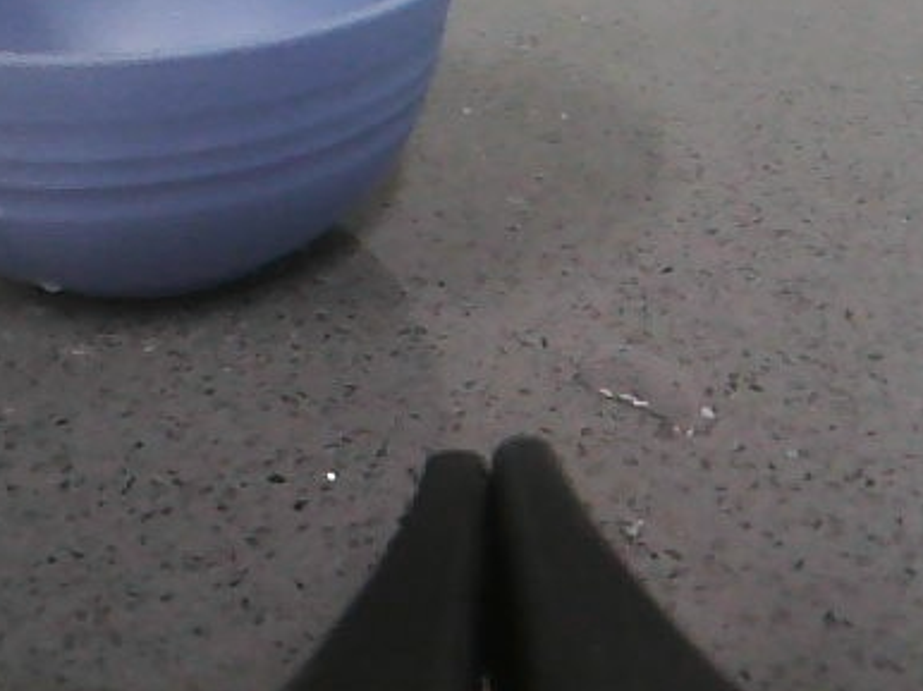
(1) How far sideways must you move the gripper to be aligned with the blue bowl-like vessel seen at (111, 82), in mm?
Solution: It comes to 64 millimeters to the left.
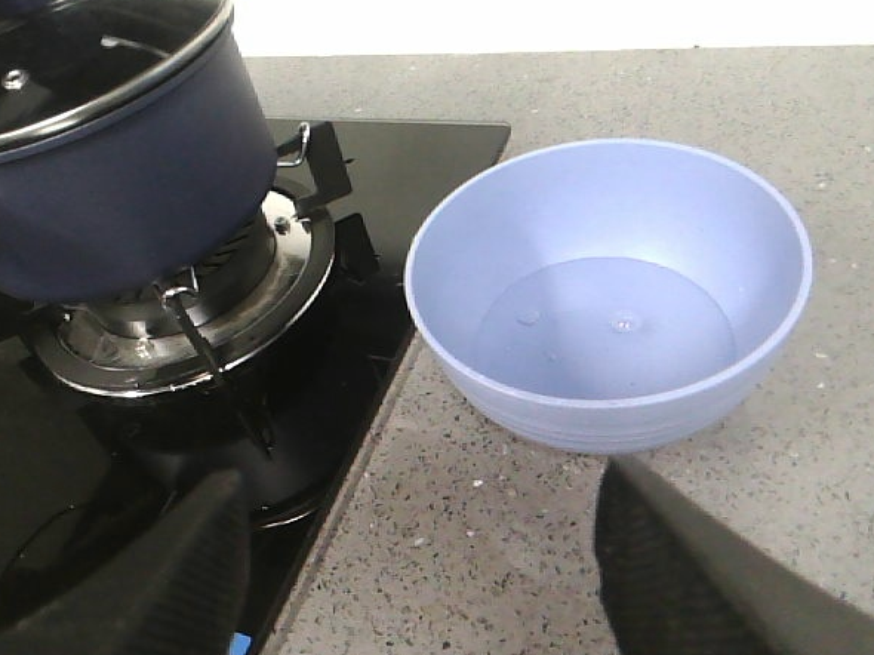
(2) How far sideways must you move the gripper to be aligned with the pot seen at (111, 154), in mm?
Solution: It comes to 118 millimeters to the left.
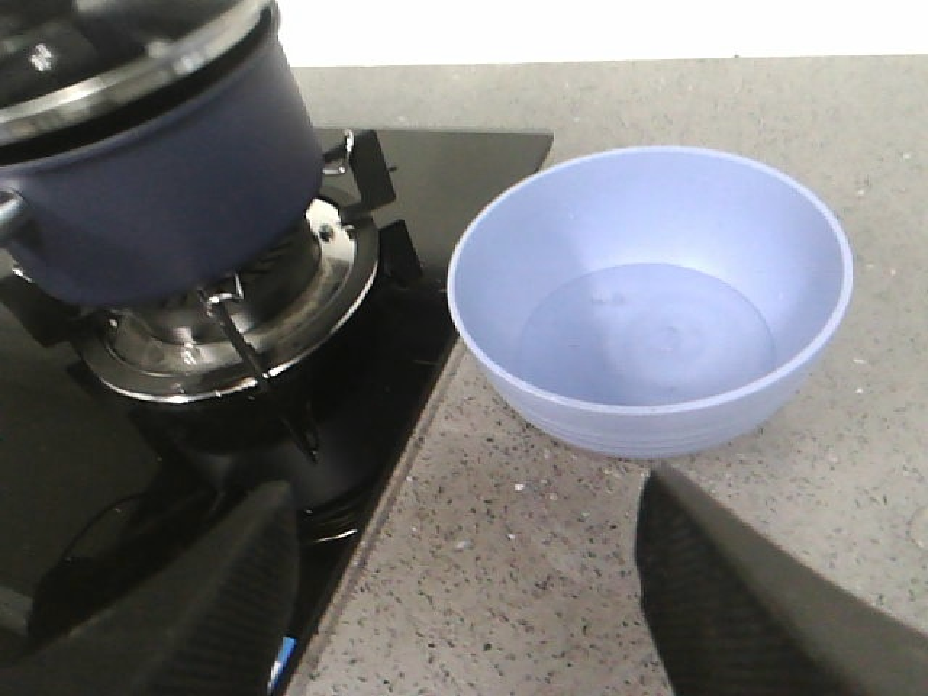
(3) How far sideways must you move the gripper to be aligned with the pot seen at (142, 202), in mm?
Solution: It comes to 127 millimeters to the left.
